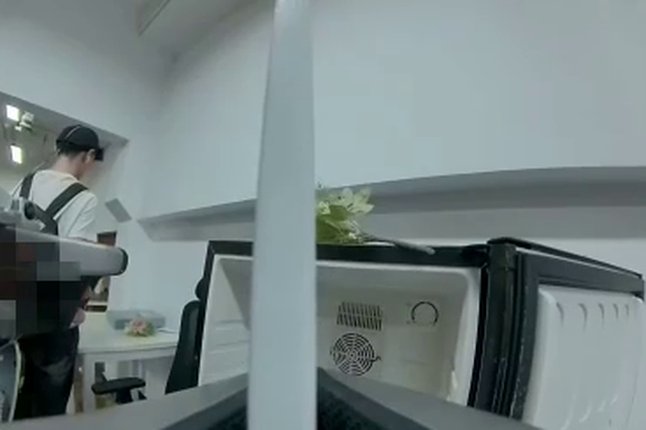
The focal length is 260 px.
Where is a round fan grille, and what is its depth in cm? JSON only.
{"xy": [353, 351], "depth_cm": 47.8}
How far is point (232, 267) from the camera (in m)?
0.433
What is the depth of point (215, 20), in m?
1.644
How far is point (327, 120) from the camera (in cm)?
93.3
